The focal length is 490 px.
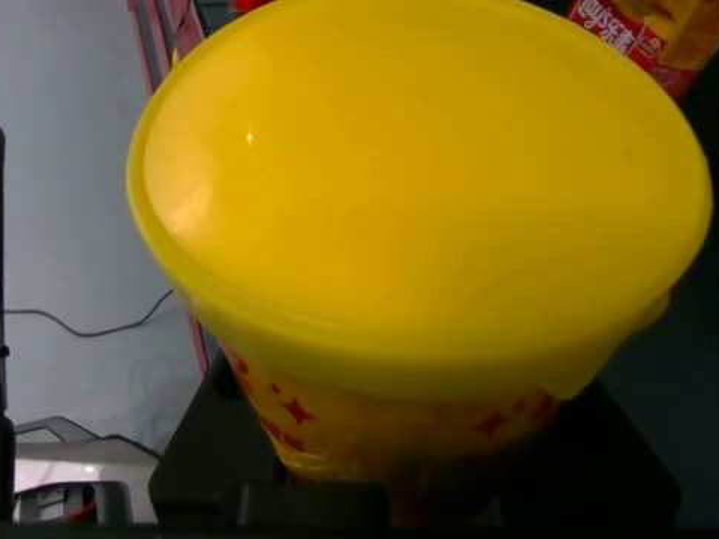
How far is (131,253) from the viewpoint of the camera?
1265mm

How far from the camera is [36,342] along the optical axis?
113.1 centimetres

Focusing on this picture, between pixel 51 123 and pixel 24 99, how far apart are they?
0.469ft

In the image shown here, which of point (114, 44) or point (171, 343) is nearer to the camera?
point (171, 343)

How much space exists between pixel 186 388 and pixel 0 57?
130.9cm

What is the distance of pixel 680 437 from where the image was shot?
0.280m

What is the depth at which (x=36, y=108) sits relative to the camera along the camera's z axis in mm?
1474

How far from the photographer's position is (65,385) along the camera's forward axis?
109.0cm

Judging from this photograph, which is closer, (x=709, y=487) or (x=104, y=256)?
(x=709, y=487)

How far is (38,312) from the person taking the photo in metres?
1.168

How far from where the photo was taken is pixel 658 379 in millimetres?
302

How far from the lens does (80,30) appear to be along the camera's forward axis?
166.6 cm

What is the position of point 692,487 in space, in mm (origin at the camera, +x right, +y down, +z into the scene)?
(174, 114, 264)

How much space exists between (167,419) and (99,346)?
0.248 metres

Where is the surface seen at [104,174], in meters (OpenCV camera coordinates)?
(-0.727, -0.270, 1.381)

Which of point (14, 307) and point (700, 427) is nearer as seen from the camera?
point (700, 427)

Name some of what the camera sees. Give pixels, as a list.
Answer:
- smooth yellow plastic lid (420, 225)
